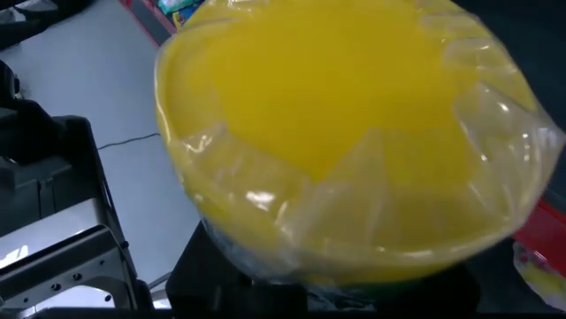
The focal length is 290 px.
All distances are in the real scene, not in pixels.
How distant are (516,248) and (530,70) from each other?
430mm

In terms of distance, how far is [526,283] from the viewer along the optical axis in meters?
0.546

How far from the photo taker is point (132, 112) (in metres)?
1.689

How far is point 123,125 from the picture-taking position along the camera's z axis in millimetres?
1648

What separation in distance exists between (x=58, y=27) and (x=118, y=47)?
0.816 metres

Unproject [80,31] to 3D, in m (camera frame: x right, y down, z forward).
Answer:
(-1.595, -1.024, 2.297)

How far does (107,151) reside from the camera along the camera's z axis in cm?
160.1

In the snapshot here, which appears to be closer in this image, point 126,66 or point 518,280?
point 518,280

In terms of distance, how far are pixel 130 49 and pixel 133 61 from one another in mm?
161

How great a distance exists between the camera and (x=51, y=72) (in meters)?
2.070

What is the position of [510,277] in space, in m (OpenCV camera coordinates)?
(0.441, 0.225, 0.555)

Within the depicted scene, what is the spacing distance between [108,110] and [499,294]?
1.954 metres

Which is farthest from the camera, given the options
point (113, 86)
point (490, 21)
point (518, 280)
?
point (113, 86)

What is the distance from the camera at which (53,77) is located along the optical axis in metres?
2.031

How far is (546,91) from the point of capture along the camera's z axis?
28.7 cm

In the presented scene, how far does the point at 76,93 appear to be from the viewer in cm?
188.6

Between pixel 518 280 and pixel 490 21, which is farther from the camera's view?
pixel 518 280

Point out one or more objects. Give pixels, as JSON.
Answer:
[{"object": "film-wrapped yellow lid", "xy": [355, 115]}]
